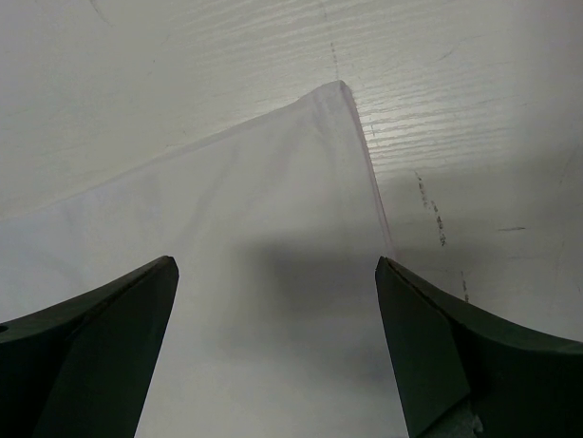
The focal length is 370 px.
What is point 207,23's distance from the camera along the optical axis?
0.20m

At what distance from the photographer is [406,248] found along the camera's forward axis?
187 millimetres

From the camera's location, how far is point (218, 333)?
22.2 centimetres

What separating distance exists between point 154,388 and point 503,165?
0.24m

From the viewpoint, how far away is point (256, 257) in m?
0.21

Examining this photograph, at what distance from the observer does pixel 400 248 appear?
0.19m

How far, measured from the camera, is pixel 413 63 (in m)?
0.17

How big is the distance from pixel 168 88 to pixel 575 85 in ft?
0.65

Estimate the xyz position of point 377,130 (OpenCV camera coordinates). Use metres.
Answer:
(0.042, -0.043, 0.183)

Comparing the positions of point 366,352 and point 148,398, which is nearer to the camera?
point 366,352

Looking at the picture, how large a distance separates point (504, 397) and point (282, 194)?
0.496 feet

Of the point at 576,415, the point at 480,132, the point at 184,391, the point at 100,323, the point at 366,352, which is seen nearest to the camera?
the point at 576,415

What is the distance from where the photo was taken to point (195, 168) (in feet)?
0.70

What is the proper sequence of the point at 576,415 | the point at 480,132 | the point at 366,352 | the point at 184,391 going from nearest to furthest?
the point at 576,415, the point at 480,132, the point at 366,352, the point at 184,391

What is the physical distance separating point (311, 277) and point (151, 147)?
12.0 centimetres

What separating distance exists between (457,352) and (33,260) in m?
0.28

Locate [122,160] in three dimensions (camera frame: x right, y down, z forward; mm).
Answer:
(-102, -36, 224)

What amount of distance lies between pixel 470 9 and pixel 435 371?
0.517 ft

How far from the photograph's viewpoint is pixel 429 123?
177 mm

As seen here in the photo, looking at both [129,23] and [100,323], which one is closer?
[100,323]

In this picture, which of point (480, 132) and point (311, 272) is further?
point (311, 272)

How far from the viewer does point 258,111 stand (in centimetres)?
19.8

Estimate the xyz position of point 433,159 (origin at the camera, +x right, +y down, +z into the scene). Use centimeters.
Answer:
(6.8, -2.9, 17.8)
